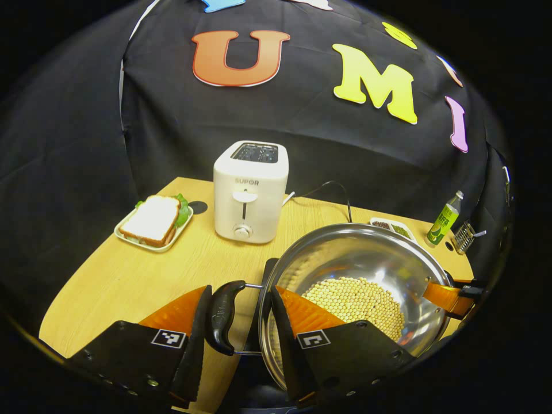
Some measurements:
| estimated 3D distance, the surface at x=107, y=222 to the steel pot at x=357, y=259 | 73.9 centimeters. |
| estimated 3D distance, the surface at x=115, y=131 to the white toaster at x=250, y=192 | 57.7 centimeters. |
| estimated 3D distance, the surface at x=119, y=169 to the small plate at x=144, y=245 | 45.2 centimeters. |
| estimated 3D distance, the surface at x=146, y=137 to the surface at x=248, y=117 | 35.7 centimeters. |
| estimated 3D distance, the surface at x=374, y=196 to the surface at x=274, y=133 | 41.1 centimeters. |
